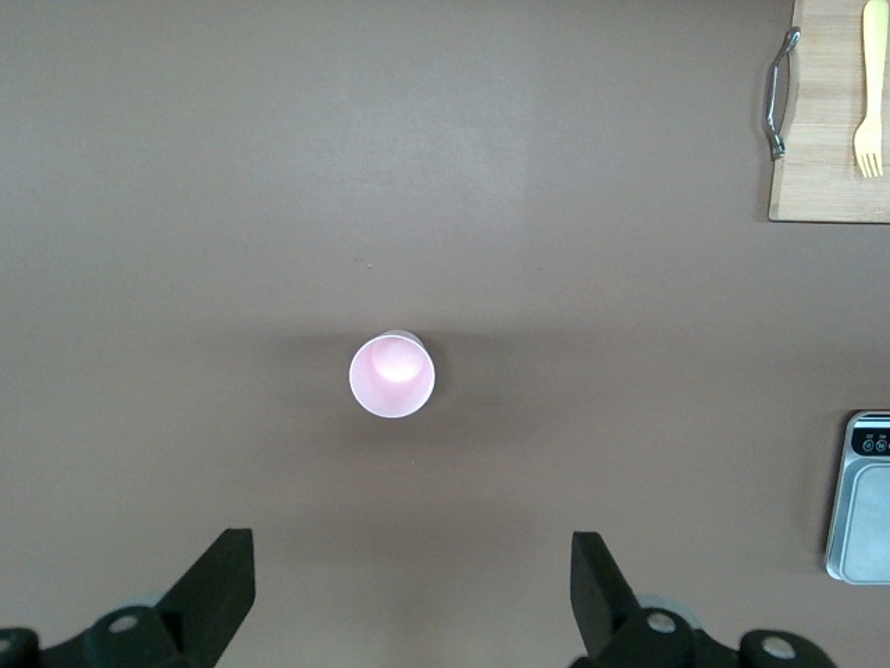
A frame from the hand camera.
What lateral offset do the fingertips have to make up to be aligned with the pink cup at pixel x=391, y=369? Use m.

Left by 0.051 m.

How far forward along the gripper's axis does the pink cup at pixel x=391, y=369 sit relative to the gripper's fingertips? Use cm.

39.9 cm.

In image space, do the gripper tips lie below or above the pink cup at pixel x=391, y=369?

Below.

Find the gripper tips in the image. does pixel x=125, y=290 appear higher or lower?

Higher.

